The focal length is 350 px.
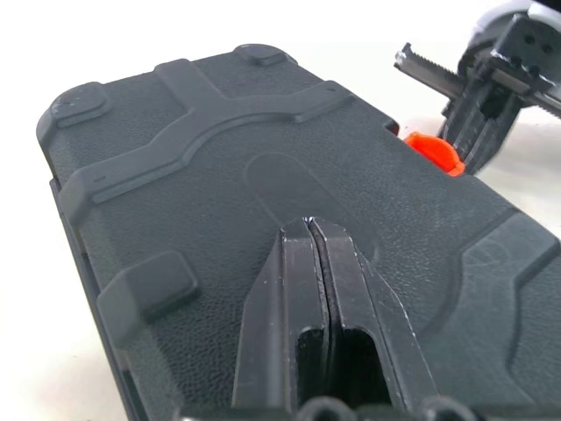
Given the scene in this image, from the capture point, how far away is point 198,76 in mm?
156

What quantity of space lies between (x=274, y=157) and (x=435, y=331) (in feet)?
0.247

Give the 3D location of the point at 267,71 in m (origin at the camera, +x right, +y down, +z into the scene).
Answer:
(-0.006, -0.068, 0.166)

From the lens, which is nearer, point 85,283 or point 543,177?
point 85,283

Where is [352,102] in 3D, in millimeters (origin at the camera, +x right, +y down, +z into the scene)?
(32, -48, 151)

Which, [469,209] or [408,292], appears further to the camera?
[469,209]

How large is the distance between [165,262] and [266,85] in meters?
0.097

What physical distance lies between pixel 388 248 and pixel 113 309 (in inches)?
3.09

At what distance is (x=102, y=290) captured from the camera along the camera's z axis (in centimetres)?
9.7

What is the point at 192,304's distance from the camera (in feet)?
0.292

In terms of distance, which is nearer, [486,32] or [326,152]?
[326,152]

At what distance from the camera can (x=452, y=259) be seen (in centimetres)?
10.3

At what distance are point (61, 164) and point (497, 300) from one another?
0.493ft

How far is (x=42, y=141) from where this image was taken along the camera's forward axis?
135 mm

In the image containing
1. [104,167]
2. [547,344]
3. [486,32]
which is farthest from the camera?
[486,32]

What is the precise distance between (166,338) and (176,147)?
67mm

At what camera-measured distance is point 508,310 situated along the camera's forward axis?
0.313 feet

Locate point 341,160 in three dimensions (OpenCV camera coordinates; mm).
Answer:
(23, -19, 127)

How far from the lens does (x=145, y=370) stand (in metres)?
0.082

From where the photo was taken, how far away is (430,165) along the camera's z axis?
0.129 metres

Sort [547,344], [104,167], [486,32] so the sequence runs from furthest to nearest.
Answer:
[486,32] > [104,167] > [547,344]

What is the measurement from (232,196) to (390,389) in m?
0.076

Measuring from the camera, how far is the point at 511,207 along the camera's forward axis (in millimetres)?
120
